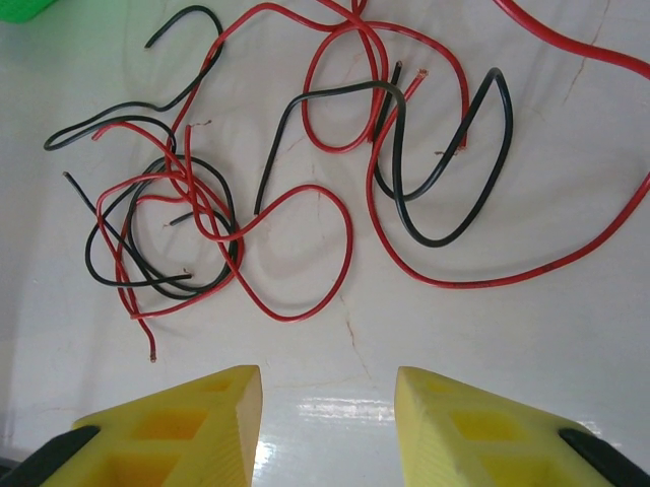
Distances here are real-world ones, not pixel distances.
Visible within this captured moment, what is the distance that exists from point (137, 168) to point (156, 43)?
91 millimetres

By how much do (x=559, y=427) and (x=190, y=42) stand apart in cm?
29.4

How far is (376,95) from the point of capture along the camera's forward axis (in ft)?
0.66

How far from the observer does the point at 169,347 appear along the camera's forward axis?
27.7cm

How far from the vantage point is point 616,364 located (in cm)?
15.7

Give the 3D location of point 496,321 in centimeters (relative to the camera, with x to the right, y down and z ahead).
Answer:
(7.8, 3.5, 17.8)

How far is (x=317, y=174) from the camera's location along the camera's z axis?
0.22m

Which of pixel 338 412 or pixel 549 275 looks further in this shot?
pixel 338 412

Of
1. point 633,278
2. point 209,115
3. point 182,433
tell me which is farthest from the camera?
point 209,115

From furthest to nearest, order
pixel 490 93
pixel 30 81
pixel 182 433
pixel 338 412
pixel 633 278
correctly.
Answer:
pixel 30 81 > pixel 338 412 > pixel 490 93 > pixel 633 278 > pixel 182 433

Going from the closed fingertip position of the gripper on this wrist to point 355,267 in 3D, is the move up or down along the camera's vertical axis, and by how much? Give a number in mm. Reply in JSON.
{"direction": "up", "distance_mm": 21}

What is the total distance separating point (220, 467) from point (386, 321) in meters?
0.15

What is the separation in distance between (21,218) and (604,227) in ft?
1.47

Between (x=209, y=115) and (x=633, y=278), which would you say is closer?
(x=633, y=278)

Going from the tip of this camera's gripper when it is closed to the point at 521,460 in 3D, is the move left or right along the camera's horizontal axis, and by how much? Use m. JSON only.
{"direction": "right", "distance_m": 0.028}

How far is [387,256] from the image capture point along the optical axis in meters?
0.20

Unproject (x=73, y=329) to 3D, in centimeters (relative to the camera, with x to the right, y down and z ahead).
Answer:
(-20.8, 7.2, 33.0)

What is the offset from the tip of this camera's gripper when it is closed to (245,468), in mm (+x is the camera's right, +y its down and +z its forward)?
(-17, 12, -14)

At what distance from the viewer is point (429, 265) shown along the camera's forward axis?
19.3 cm

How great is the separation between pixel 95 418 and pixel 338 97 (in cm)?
19.1

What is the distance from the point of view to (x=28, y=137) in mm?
366

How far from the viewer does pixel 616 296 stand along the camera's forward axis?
0.16 metres

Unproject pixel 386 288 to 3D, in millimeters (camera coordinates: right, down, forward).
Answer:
(32, 23, 203)

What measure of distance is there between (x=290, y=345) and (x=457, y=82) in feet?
0.54

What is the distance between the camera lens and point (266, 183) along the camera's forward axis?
23.8 centimetres

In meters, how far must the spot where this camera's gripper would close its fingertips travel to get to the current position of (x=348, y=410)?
0.13
